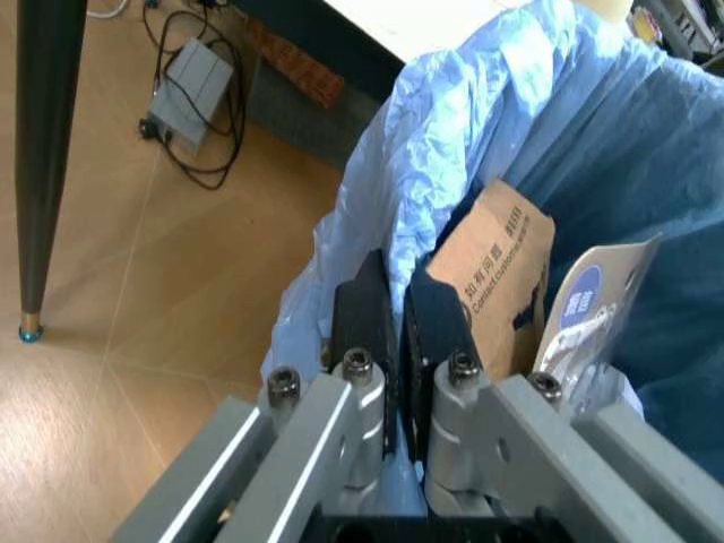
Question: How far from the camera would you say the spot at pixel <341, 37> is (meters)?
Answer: The spot at pixel <341, 37> sits about 0.251 meters away.

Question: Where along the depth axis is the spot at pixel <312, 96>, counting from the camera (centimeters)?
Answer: The spot at pixel <312, 96> sits about 109.7 centimeters away.

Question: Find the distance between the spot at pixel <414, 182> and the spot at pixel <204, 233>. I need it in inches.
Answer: I get 35.4 inches.

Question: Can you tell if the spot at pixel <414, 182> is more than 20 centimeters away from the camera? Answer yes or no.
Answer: no

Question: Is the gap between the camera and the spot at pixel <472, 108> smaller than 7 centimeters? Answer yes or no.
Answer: no

